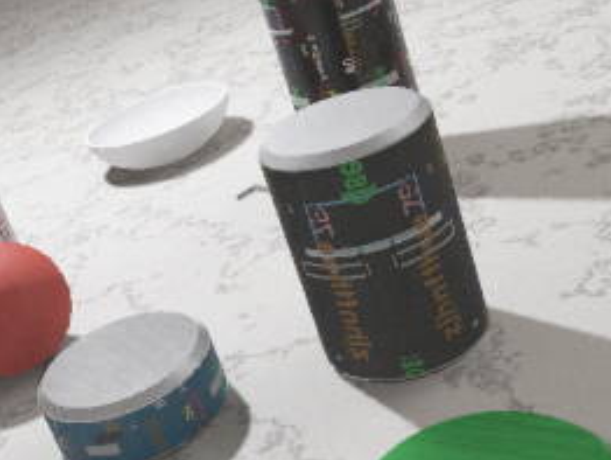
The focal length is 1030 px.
What's the camera's distance to point [437, 272] in centimetres? Digits only.
43.0
Seen from the camera, which is farther off, point [434, 75] or point [357, 178]?
point [434, 75]
Is it the bowl seen at [157, 120] or point [299, 332] that's closer to the camera?
point [299, 332]
Is the distance from the camera to point [392, 47] greater than the distance to point [486, 451]?
yes
what depth is point [278, 17] at
Answer in centimetres. Digits only.
60.5
